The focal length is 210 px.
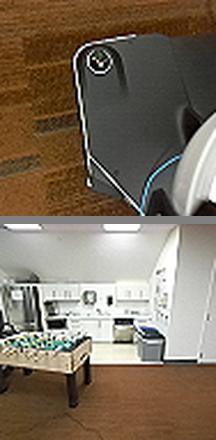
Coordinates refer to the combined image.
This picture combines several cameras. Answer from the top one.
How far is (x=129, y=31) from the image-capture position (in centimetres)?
78.4

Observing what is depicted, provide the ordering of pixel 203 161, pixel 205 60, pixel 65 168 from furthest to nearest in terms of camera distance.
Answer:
pixel 65 168 → pixel 205 60 → pixel 203 161

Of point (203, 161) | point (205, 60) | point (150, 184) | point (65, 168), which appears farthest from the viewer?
point (65, 168)

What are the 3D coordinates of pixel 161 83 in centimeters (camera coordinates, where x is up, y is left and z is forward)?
(5.3, -11.9, 44.7)

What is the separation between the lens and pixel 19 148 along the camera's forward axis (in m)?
0.680

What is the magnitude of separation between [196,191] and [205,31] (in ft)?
2.163

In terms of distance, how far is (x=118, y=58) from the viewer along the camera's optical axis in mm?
468

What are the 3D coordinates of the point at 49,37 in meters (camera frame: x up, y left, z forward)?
(0.236, 0.193, 0.738)

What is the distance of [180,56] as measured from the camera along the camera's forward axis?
0.512 m

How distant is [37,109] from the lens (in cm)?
70.1

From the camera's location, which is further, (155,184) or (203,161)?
(155,184)

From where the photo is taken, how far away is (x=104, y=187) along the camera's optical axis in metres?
0.440

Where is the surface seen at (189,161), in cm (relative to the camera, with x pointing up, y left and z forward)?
(-3.3, -4.9, 12.0)

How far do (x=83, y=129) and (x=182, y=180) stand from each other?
1.064ft

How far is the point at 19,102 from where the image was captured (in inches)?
27.47

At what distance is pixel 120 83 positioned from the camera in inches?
17.76

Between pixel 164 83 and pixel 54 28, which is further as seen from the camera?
pixel 54 28

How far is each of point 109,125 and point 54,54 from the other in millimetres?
437

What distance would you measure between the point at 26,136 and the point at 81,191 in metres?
0.257

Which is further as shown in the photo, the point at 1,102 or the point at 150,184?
the point at 1,102

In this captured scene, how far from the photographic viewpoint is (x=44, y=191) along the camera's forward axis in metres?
0.677

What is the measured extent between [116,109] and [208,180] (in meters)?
0.319

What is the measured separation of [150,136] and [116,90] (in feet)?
0.399
